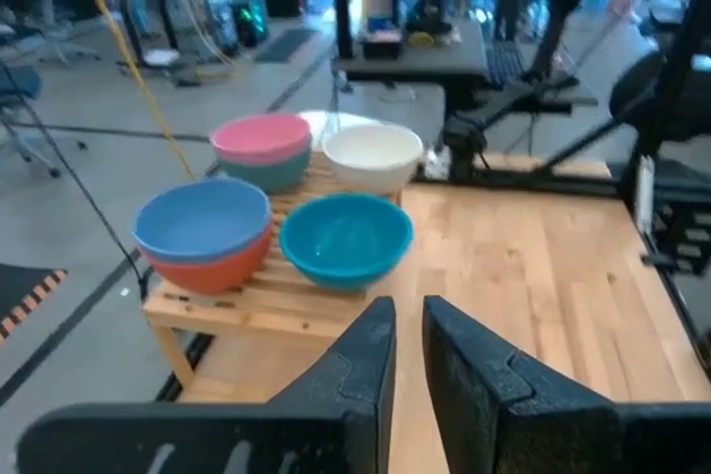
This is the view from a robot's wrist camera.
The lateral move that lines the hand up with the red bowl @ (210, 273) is 0.180 m left.
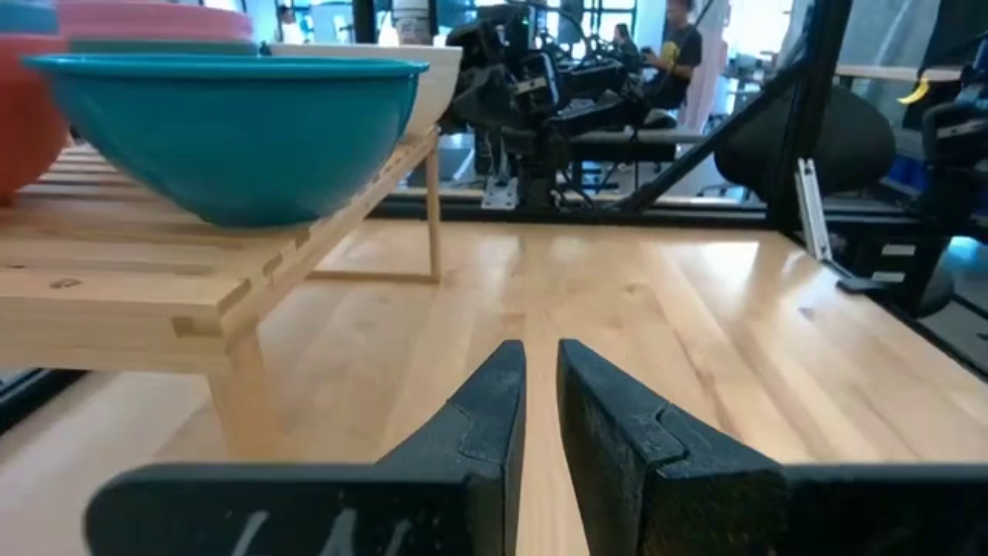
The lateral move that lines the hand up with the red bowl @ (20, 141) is 0.214 m left.
